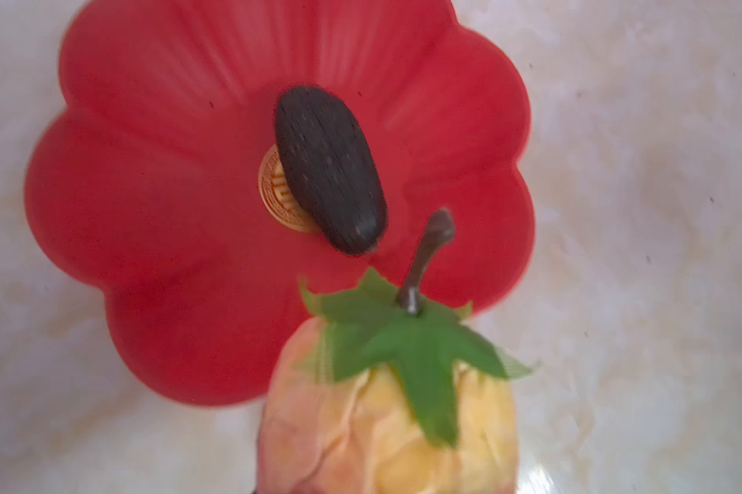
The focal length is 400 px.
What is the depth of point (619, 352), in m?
0.257
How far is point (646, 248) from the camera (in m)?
0.277
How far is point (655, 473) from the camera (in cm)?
24.3
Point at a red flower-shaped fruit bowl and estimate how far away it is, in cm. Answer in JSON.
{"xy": [167, 217], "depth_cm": 21.7}
